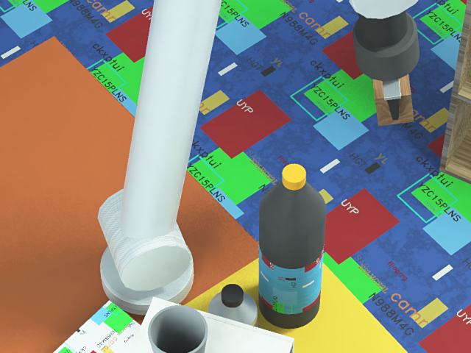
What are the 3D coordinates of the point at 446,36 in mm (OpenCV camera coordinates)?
(501, -333, 3737)

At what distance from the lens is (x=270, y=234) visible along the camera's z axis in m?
2.051

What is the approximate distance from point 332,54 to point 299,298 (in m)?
1.618

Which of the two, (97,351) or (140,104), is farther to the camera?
(97,351)

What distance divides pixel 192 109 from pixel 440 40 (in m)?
1.876

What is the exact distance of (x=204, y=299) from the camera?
225.3cm

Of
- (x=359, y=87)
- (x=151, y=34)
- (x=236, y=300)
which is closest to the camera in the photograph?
(x=151, y=34)

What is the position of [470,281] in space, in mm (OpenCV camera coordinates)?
(498, 222, 3328)

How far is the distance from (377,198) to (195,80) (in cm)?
160.3

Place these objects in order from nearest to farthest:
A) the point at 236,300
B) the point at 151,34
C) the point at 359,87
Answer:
1. the point at 151,34
2. the point at 236,300
3. the point at 359,87

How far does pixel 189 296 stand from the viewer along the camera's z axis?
225.7 centimetres

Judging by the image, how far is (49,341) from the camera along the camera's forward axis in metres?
2.214

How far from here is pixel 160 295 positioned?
2.217m

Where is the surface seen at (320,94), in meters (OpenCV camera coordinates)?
(0.196, -0.190, 3.634)

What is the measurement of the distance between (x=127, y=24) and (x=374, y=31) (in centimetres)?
184.6

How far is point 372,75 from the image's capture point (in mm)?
2043

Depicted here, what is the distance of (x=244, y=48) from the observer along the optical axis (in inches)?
146.45

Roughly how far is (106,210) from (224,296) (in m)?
0.221

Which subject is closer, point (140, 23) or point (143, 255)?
point (143, 255)

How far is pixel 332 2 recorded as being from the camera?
3.804 meters

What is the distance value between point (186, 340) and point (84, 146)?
0.636 meters

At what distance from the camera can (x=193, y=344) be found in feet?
6.087
